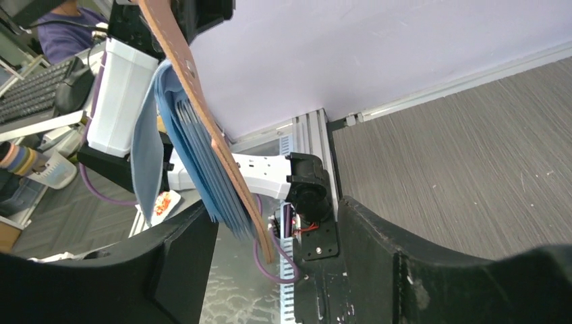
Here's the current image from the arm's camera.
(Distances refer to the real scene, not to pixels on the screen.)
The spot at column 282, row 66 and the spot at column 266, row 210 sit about 34 centimeters from each other.
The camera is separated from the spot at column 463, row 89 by 64 centimeters.
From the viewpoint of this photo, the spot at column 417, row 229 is 49 centimeters away.
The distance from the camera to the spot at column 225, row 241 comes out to 65 centimeters.
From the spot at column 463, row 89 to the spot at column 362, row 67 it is 23 centimeters.
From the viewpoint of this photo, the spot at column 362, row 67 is 70 centimeters away.
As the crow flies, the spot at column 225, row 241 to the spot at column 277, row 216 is 13 centimeters.
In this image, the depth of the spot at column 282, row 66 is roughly 70 centimeters.
